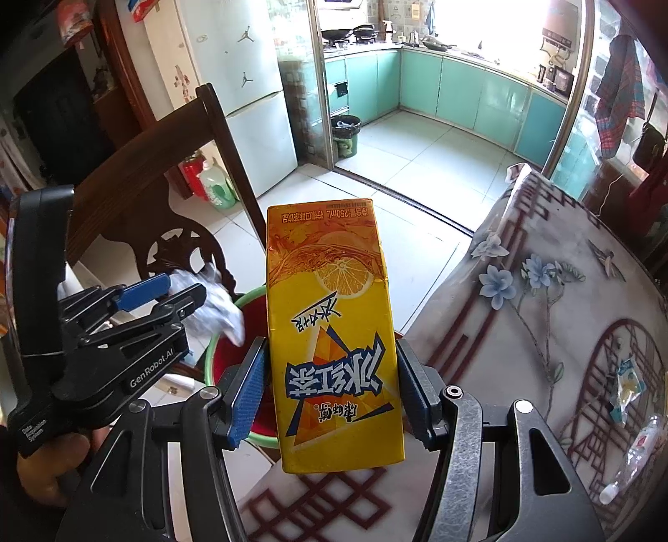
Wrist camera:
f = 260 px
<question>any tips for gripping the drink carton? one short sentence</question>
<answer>Hold it by its sides with light, even pressure so it doesn't get crushed.</answer>
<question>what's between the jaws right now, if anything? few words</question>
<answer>a yellow drink carton</answer>
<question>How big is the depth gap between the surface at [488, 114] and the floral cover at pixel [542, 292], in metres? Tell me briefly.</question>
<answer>Close to 1.409 m.</answer>
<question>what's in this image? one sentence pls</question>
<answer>A gripper holds a yellow drink carton beside a table with a floral cover, with a wooden chair, a white fridge and a kitchen with teal cabinets behind, while another gripper device is held by a hand at the left.</answer>
